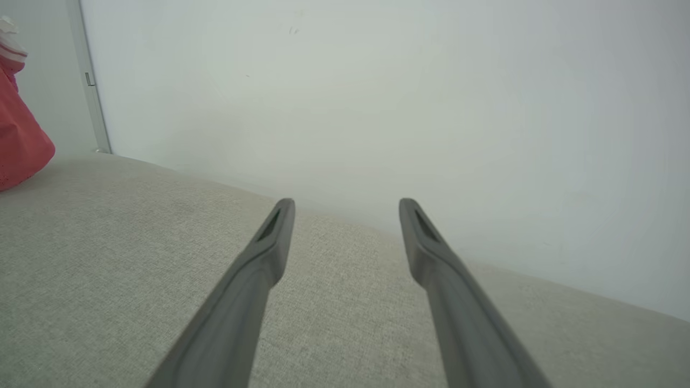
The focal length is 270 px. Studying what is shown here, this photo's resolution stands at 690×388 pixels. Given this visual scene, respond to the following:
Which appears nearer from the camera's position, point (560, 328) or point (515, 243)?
point (560, 328)

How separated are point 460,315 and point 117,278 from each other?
264 millimetres

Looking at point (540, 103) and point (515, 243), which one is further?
point (515, 243)

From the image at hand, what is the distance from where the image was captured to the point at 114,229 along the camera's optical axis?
0.265 m

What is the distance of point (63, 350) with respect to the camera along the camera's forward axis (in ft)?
0.498

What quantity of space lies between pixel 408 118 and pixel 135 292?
44.1cm

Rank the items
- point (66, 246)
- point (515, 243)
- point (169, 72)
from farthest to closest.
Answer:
point (169, 72), point (515, 243), point (66, 246)

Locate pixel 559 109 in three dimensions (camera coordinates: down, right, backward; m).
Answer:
(-0.126, 0.327, -0.386)

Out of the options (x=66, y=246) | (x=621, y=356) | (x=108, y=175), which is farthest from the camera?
(x=108, y=175)

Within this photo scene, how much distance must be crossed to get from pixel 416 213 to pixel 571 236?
0.504 m

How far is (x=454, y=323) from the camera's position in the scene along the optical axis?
6.2cm

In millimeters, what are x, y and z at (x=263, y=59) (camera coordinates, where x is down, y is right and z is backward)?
(-271, -163, -529)

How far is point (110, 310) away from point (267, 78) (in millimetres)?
481

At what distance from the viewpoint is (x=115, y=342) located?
0.163m

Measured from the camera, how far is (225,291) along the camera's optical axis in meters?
0.069

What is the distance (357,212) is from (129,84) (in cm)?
71.0

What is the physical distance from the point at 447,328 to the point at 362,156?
0.469 metres

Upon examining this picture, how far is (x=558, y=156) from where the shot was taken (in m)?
0.406

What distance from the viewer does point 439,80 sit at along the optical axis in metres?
0.431

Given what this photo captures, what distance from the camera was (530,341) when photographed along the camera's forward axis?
0.690 ft

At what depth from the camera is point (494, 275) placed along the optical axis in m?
0.302

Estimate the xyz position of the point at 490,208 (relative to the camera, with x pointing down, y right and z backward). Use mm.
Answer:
(30, 265, -468)

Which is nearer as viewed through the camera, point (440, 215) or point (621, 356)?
point (621, 356)
